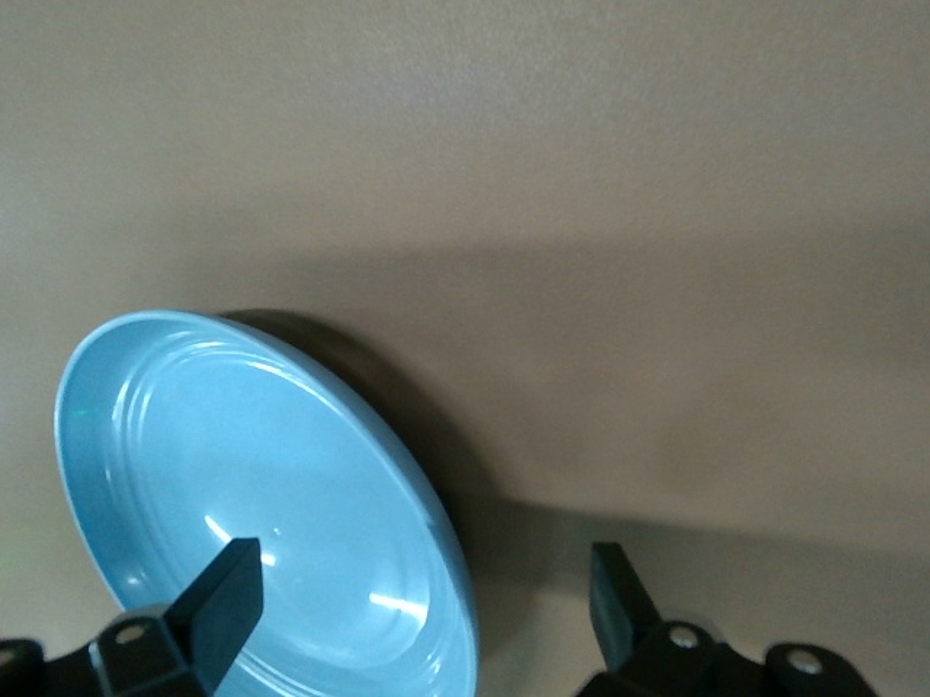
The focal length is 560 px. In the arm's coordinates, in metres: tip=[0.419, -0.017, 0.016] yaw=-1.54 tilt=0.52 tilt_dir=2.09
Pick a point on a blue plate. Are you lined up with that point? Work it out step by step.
Blue plate: pixel (249, 481)
Going straight down, the gripper lands at: (471, 505)
Error right in the image ≈ -0.096 m
Error up in the image ≈ -0.014 m (as if seen from straight overhead; perspective puts the point's pixel above the landing spot)
Image right, in the arm's axes = (cos(yaw), sin(yaw)) = (cos(-1.54), sin(-1.54)) = (0.031, -1.000)
Image up, in the arm's axes = (-sin(yaw), cos(yaw)) = (1.000, 0.031)
Move = error right × image right + error up × image up = -0.096 × (0.031, -1.000) + (-0.014) × (1.000, 0.031) = (-0.017, 0.096) m
Goal = tip + move = (0.419, -0.017) + (-0.017, 0.096) = (0.402, 0.079) m
Length of the move = √((-0.017)² + 0.096²) = 0.097 m
Lined up (within 0.02 m)? 0.097 ≥ 0.02, so no
